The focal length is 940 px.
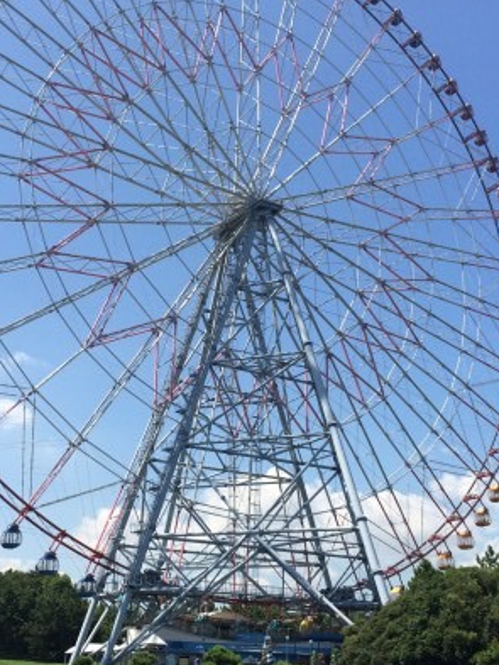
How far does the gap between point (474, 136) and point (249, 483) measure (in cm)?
1846

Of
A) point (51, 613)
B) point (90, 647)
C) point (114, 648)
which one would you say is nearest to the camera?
point (114, 648)

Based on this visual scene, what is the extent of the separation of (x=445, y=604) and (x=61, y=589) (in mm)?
31271

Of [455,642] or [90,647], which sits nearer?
[455,642]

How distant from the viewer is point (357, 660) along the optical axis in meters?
39.9

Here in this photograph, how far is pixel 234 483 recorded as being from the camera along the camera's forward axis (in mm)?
40235

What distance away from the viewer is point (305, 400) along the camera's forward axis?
4105 centimetres

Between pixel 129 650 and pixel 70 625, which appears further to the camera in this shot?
pixel 70 625

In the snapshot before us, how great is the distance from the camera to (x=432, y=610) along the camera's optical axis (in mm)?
40501

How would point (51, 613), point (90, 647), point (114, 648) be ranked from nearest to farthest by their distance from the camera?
point (114, 648) < point (90, 647) < point (51, 613)

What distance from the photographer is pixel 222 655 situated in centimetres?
3302

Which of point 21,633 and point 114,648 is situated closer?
point 114,648

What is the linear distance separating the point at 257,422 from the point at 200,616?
29.1ft

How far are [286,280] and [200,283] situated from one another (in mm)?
3805

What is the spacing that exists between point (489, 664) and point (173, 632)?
21.7 meters

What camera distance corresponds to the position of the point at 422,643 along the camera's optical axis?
128ft

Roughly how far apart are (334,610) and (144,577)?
26.2 feet

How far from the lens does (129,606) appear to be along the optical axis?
38.8 metres

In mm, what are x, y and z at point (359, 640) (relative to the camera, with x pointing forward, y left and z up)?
(40163, -4654, -13072)

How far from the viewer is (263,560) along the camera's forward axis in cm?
3924

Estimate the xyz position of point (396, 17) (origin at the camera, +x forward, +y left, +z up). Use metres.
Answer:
(41.43, -6.41, 13.72)

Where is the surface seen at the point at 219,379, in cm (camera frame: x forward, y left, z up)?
(4060, 132, -205)

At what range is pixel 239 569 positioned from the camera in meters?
38.8
